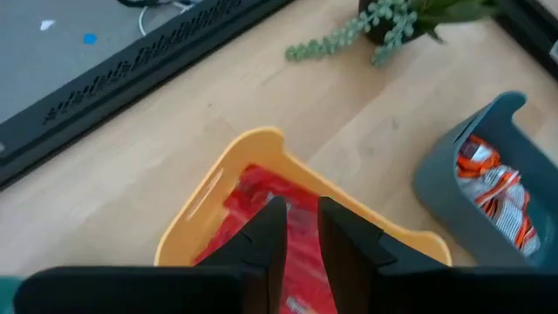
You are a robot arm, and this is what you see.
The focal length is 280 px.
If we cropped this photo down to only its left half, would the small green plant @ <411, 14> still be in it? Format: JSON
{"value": "no"}

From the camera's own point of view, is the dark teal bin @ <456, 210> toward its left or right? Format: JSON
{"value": "right"}

